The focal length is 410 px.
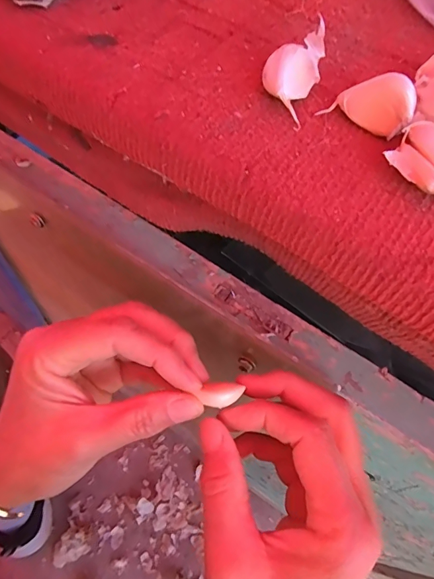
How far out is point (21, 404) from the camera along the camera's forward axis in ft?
0.670

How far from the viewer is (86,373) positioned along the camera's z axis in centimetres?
23.6

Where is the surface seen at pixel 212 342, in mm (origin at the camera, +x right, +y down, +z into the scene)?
(-3, 35, 273)

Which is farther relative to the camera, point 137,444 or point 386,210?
point 137,444

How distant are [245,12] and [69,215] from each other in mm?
162

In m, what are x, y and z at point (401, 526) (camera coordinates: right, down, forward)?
(0.183, 0.236, 0.407)

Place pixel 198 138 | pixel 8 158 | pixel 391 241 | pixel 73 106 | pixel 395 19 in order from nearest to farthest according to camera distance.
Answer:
pixel 391 241
pixel 198 138
pixel 73 106
pixel 395 19
pixel 8 158

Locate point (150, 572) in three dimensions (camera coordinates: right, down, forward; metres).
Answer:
(-0.114, 0.484, 0.700)

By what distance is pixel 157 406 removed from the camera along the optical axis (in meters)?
0.205

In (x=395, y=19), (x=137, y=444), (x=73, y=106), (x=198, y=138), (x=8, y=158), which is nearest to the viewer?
(x=198, y=138)

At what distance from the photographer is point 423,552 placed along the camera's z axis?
429mm

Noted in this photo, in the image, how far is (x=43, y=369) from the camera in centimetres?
20.1

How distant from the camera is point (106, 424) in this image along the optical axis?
0.202m

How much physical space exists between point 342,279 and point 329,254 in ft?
0.043

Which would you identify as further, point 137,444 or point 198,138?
point 137,444

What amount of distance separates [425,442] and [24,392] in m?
0.215

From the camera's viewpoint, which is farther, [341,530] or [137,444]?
[137,444]

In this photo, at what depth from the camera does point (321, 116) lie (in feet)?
0.595

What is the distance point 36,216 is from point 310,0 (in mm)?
228

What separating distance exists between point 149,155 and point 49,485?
171 mm

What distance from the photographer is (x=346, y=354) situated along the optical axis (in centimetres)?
24.9

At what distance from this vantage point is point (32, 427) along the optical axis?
0.664 ft

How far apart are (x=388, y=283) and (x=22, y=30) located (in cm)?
20.5
